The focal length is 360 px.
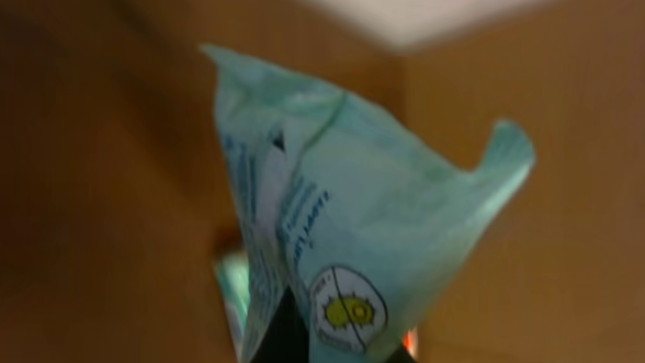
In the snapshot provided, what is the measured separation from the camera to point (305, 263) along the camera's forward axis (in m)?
0.071

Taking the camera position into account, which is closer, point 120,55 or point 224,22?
point 120,55

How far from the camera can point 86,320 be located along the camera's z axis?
175 millimetres

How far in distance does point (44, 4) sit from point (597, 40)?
0.533m

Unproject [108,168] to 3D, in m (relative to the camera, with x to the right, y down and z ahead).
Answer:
(-0.115, -0.007, 0.188)

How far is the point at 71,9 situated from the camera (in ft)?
0.590

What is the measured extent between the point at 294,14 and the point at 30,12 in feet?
0.664

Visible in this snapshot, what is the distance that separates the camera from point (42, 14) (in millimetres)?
170

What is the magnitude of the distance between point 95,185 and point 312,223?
160 mm

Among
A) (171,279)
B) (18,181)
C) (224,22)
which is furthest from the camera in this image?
(224,22)

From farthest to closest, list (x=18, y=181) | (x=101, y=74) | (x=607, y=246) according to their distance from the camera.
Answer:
(x=607, y=246)
(x=101, y=74)
(x=18, y=181)

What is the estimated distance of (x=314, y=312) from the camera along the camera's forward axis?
6.6 cm

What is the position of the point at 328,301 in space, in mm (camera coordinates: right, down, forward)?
(1, 22, 65)

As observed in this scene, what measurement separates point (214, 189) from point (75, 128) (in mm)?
87

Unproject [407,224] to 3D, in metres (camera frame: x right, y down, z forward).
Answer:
(0.016, 0.008, 0.068)

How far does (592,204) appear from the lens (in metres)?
0.429

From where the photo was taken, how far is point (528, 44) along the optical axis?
0.456 meters

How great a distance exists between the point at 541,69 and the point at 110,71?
1.570 feet

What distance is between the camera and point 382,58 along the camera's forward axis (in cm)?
44.4

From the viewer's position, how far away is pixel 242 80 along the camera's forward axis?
9.9 centimetres

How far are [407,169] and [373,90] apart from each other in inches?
14.42

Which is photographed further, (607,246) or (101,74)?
(607,246)

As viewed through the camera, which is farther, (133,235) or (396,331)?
(133,235)
